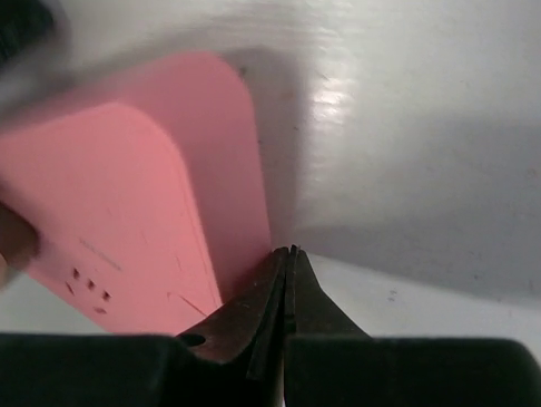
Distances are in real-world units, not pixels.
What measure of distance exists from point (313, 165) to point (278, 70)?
31 millimetres

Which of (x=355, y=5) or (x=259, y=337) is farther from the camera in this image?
(x=355, y=5)

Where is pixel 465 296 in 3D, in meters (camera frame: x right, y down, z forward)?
(0.066, 0.031, 0.142)

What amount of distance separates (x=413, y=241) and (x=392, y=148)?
33mm

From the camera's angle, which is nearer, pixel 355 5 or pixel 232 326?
pixel 232 326

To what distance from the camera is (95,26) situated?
14.0 centimetres

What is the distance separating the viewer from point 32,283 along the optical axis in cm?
22.6

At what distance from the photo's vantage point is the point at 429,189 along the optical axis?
0.419 ft

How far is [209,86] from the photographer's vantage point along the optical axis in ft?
0.362

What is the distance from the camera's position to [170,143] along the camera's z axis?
9.8 cm

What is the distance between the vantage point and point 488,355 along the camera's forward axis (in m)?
0.032

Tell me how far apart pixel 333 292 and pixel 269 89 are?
0.077 metres

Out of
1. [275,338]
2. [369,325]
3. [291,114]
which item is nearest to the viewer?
[275,338]

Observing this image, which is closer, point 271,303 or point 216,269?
point 271,303

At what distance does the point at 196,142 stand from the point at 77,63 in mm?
74

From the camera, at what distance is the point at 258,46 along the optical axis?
12.5 cm

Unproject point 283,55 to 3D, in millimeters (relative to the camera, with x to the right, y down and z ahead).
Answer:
(4, -42, 124)

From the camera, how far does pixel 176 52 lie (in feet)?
0.444

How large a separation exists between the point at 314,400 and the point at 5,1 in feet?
0.483

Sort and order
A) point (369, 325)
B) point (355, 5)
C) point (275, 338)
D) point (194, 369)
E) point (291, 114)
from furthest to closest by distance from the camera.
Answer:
point (369, 325) > point (291, 114) > point (355, 5) > point (275, 338) > point (194, 369)

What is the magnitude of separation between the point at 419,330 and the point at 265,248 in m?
0.066

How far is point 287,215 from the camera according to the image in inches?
5.93

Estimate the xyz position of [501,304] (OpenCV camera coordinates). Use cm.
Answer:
(7.6, 3.4, 13.8)
